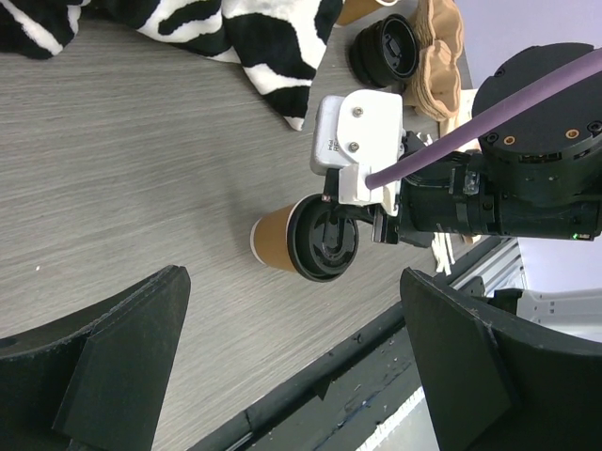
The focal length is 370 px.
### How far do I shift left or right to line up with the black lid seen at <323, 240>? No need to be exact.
right 1in

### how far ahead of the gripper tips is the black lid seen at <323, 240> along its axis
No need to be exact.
5in

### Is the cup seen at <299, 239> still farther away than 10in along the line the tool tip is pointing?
no

